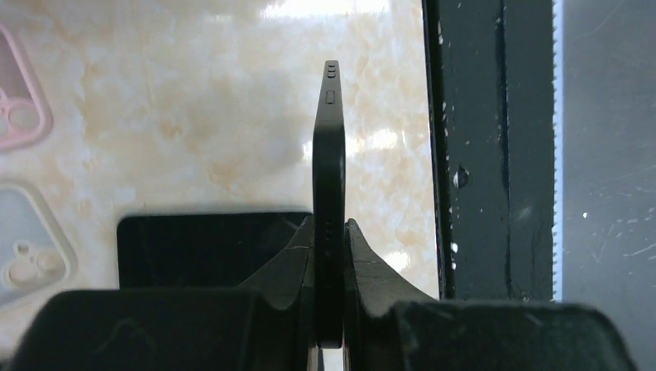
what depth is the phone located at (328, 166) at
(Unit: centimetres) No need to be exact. 9 cm
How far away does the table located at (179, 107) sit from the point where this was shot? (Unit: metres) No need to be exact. 0.26 m
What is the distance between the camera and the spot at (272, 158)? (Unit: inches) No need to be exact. 11 in
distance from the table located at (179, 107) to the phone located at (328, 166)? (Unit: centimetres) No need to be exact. 21 cm
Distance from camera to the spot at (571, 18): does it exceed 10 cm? yes
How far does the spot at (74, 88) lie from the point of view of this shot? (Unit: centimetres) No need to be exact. 24 cm
